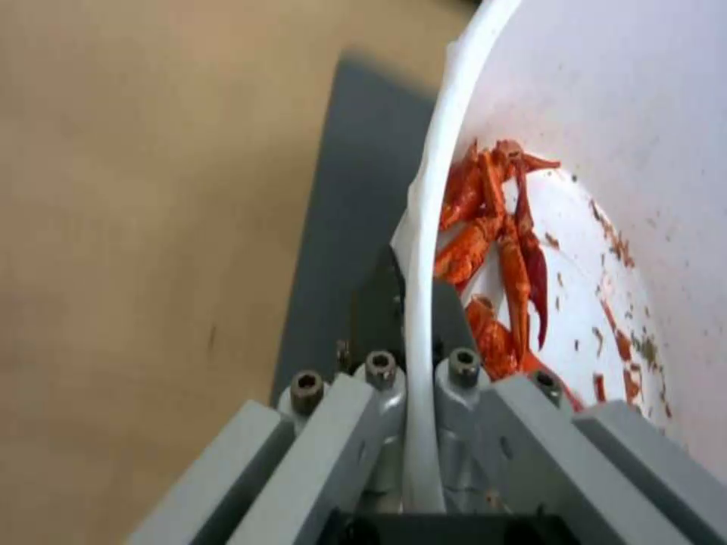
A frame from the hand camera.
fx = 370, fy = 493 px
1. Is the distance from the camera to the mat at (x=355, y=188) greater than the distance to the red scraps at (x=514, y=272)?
Yes
